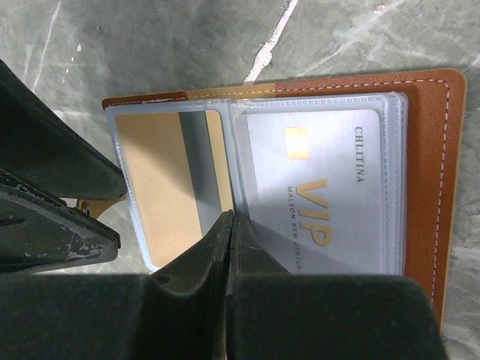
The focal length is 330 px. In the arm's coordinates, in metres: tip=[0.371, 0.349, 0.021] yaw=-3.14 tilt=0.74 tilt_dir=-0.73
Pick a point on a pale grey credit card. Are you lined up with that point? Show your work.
Pale grey credit card: at (311, 157)
Spot straight below the gripper: (242, 213)
Gap right in the picture ≈ 0.035 m
Gap up in the picture ≈ 0.037 m
Picture right, in the arm's axes = (cos(yaw), sin(yaw)) = (cos(-3.14), sin(-3.14)) = (-1.000, -0.002)
Picture up, in the arm's axes = (-sin(yaw), cos(yaw)) = (0.002, -1.000)
Move = gap right × picture right + gap up × picture up = 0.035 × (-1.000, -0.002) + 0.037 × (0.002, -1.000) = (-0.035, -0.037) m
New position = tip + move = (0.371, 0.349) + (-0.035, -0.037) = (0.336, 0.312) m
Length of the move = √((-0.035)² + (-0.037)²) = 0.051 m
Lined up (within 0.02 m)? 0.051 ≥ 0.02, so no
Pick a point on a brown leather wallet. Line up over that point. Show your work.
Brown leather wallet: at (435, 88)
Spot straight below the gripper: (242, 213)
Gap right in the picture ≈ 0.069 m
Gap up in the picture ≈ 0.063 m
Picture right, in the arm's axes = (cos(yaw), sin(yaw)) = (cos(-3.14), sin(-3.14)) = (-1.000, -0.002)
Picture up, in the arm's axes = (-sin(yaw), cos(yaw)) = (0.002, -1.000)
Move = gap right × picture right + gap up × picture up = 0.069 × (-1.000, -0.002) + 0.063 × (0.002, -1.000) = (-0.069, -0.063) m
New position = tip + move = (0.371, 0.349) + (-0.069, -0.063) = (0.302, 0.286) m
Length of the move = √((-0.069)² + (-0.063)²) = 0.093 m
Lined up already (within 0.02 m)? 0.093 ≥ 0.02, so no
